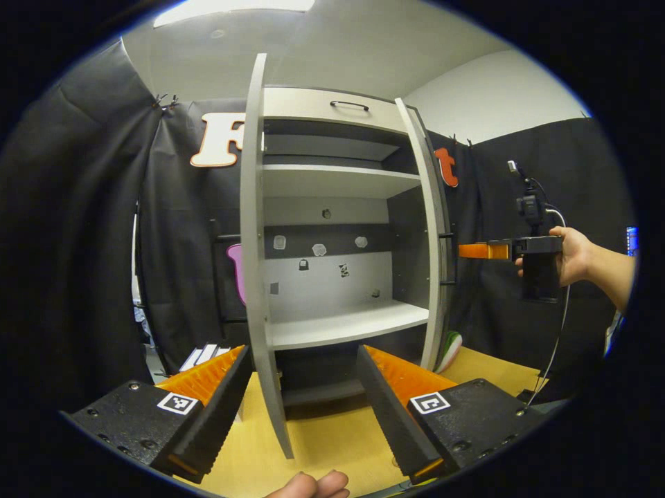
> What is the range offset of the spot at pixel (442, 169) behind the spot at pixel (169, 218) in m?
0.308 m
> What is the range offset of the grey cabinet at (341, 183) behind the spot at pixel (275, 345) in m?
0.196 m
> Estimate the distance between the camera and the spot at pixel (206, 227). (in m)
0.674 m
